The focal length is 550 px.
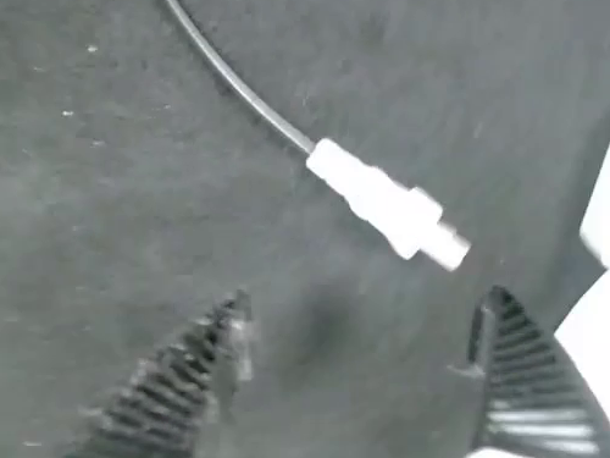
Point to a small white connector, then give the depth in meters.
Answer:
(389, 208), 0.173 meters

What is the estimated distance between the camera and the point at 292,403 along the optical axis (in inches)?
8.11

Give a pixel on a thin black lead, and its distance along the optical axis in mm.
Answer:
[218, 65], 151 mm

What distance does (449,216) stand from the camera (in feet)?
0.580

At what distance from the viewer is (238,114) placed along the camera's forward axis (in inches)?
6.20

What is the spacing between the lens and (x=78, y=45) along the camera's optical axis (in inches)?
5.79

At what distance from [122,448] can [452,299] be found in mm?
133

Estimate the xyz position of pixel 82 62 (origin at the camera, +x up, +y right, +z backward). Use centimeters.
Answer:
(4.4, -6.0, -14.9)

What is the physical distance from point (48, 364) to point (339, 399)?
0.341 ft

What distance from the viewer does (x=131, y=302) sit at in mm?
183

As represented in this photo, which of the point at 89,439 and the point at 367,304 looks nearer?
the point at 89,439

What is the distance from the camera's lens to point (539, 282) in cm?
19.0

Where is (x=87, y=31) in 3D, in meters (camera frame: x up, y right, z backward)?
(0.052, -0.057, -0.146)

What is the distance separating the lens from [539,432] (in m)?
0.084

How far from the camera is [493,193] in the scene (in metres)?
0.174

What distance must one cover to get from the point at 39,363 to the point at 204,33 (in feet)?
0.411

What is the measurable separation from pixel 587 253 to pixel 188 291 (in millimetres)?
133

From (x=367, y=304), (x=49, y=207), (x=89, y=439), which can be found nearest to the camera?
(x=89, y=439)

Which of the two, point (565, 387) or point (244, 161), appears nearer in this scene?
point (565, 387)
